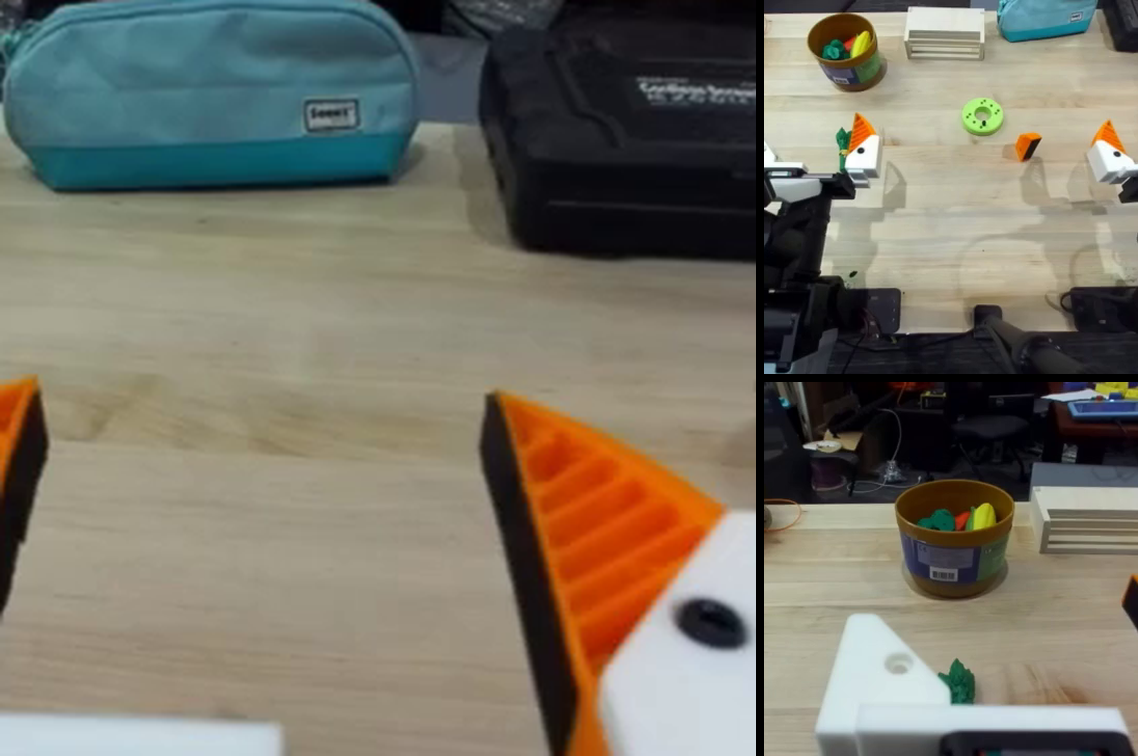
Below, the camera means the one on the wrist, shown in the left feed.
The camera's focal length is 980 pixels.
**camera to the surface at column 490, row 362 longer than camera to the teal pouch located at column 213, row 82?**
No

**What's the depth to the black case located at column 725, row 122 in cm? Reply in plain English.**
That's 53.1cm.

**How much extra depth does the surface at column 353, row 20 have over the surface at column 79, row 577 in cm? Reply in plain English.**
The surface at column 353, row 20 sits 20.3cm further back.

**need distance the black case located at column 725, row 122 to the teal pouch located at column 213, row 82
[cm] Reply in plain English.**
I get 26.8cm.

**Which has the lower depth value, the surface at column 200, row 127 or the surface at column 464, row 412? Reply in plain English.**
The surface at column 464, row 412 is closer.

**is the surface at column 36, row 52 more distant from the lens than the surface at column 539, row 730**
Yes

